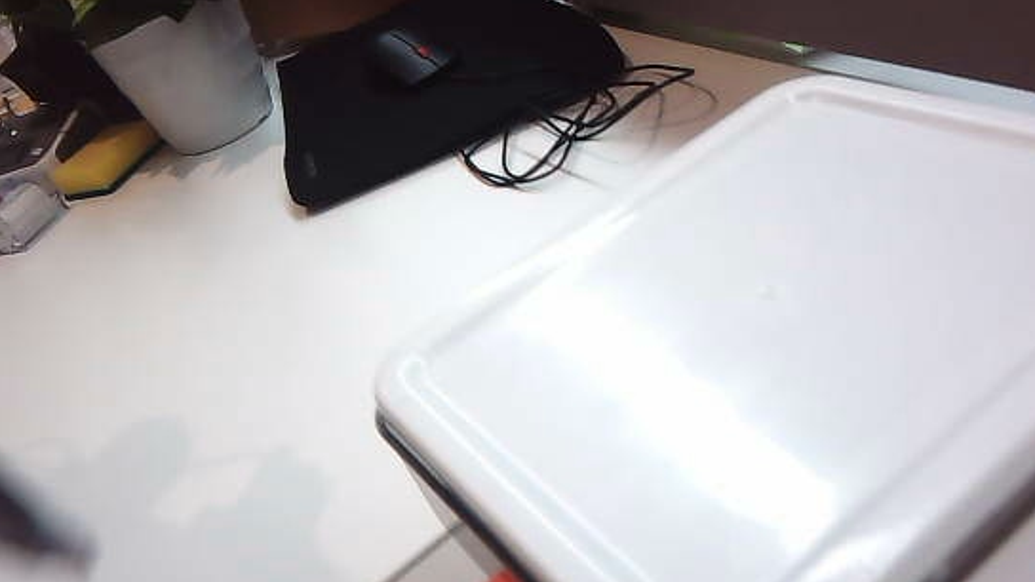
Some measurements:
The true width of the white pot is 5.0 inches.
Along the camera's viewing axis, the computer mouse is 29.9 inches out.
